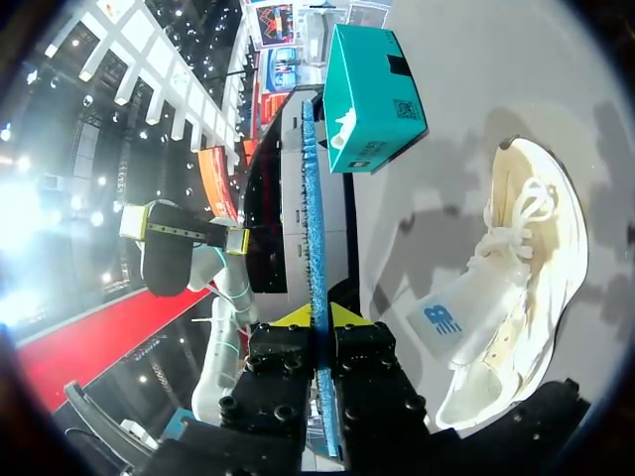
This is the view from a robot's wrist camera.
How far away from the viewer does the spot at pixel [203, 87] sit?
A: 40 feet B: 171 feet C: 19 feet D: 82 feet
C
